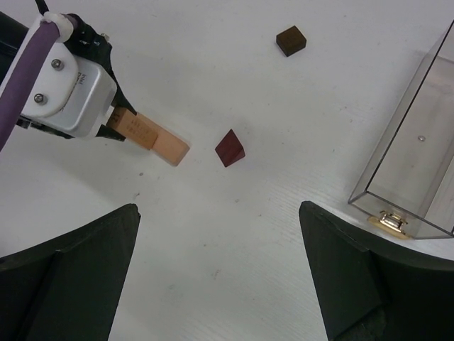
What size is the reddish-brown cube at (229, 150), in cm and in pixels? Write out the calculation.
Real size ≈ 3.1 cm
Edge pixels: (223, 139), (236, 161)
Apparent size = √((236 − 223)² + (161 − 139)²) = 26 px
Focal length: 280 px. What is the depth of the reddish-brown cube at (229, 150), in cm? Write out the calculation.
Depth = focal length × real size / apparent size = 280 × 3.1 / 26 = 33.4 cm
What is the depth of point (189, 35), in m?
0.409
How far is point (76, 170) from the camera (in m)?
0.378
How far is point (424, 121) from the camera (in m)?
0.326
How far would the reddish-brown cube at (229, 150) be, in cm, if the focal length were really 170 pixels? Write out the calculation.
Depth = focal length × real size / apparent size = 170 × 3.1 / 26 = 20.3 cm
